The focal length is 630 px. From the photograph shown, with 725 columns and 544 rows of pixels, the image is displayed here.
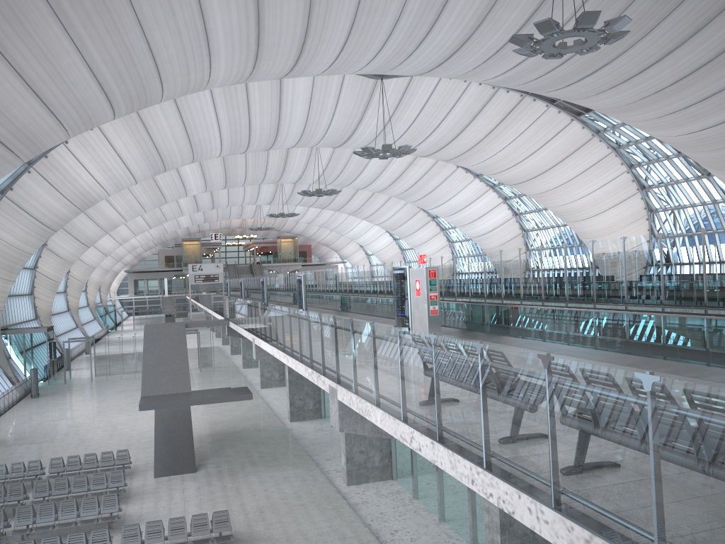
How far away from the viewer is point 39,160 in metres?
35.9

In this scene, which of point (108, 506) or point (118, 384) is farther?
point (118, 384)

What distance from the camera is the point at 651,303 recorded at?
38.9 feet

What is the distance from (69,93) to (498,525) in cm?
2078

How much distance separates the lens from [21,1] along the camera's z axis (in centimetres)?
1903

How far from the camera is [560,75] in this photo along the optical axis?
1263 inches

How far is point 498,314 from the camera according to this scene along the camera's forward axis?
565 inches

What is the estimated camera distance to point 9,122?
2233cm

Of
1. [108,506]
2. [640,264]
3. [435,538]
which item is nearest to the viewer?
[640,264]

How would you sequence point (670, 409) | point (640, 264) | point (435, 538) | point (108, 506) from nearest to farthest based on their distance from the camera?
point (670, 409), point (640, 264), point (435, 538), point (108, 506)

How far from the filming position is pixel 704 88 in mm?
31497

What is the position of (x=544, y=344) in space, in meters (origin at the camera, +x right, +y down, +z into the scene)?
(3.61, 1.44, 12.46)

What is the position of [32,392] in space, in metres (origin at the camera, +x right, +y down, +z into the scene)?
(-20.59, 7.54, 39.23)

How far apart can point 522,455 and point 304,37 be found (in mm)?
23925

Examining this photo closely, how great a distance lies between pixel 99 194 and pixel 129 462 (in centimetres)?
2424

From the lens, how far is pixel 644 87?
106ft

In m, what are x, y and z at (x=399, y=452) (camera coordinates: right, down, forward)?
(1.19, 5.78, 20.07)

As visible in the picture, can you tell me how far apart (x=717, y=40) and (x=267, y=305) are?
82.4 ft

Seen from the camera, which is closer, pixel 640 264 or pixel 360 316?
pixel 640 264

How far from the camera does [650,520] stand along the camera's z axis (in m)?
3.42

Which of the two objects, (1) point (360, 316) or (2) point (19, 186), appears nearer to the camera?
(1) point (360, 316)

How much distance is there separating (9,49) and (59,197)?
20.6m

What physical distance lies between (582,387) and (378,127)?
141ft
